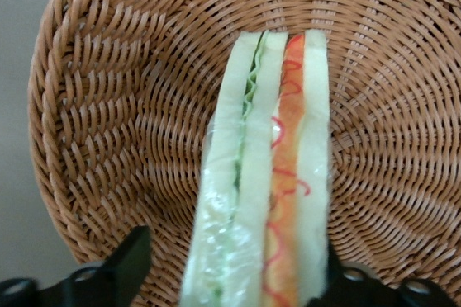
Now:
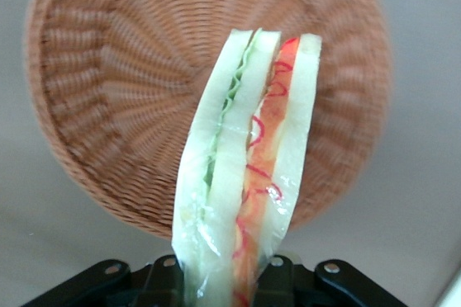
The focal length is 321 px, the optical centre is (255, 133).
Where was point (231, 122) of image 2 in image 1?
moved
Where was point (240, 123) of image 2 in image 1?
moved
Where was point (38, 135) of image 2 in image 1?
[27, 165]
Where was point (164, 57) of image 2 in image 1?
hidden
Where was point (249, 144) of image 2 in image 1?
moved
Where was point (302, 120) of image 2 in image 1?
moved
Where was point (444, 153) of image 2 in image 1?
out of view
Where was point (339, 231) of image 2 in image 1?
out of view
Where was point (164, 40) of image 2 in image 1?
hidden
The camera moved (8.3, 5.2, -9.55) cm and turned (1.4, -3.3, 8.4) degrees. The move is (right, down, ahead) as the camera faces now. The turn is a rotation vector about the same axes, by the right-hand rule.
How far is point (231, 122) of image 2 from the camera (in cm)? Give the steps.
Match in image 1: it moved, so can't triangulate
Estimated depth ≈ 12.4 cm
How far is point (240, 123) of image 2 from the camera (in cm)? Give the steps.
Match in image 1: it moved, so can't triangulate
Estimated depth ≈ 12.4 cm
